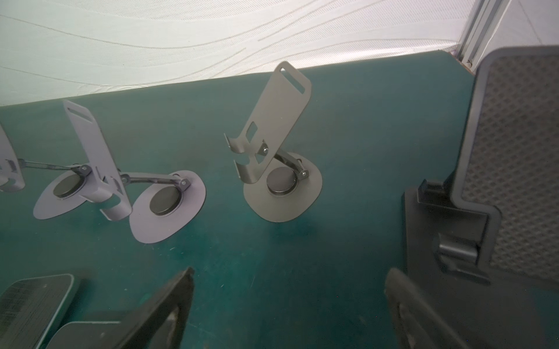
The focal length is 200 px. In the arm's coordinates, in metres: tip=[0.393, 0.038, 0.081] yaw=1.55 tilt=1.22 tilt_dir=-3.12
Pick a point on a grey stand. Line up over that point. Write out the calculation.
Grey stand: at (281, 126)
Spot straight below the gripper: (299, 309)
Offset right in the picture ≈ -0.002 m
Offset up in the picture ≈ 0.090 m
Picture right, in the arm's axes = (cos(yaw), sin(yaw)) = (cos(1.55), sin(1.55)) = (0.021, 1.000)
Picture up, in the arm's axes = (-sin(yaw), cos(yaw)) = (-1.000, 0.021)
Move = offset right · picture right + offset up · picture up = -0.002 · (0.021, 1.000) + 0.090 · (-1.000, 0.021) = (-0.090, 0.000) m
Goal = tip + move = (0.393, 0.038) + (-0.090, 0.000) = (0.303, 0.038) m
Distance to move = √((-0.090)² + 0.000²) = 0.090 m
Lined up to begin with (within 0.02 m)? 0.090 ≥ 0.02, so no
